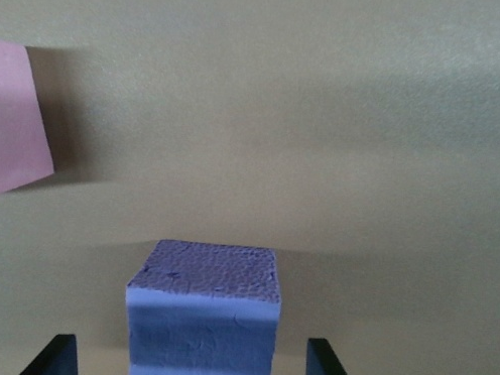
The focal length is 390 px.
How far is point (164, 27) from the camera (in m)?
0.180
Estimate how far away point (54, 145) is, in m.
0.199
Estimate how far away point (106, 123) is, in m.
0.194
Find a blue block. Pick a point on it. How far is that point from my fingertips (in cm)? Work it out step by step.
Where the fingertips would meet: pixel (192, 357), depth ~ 16.4 cm
Blue block: pixel (203, 345), depth ~ 15.6 cm
Forward = object depth - fingertip depth = 15.6 - 16.4 = -0.8 cm
Right of the fingertips ~ 0.5 cm
Down from the fingertips ~ -0.8 cm
Total distance = sqrt(forward**2 + right**2 + down**2) = sqrt((-0.8)**2 + 0.5**2 + (-0.8)**2) = 1.2 cm
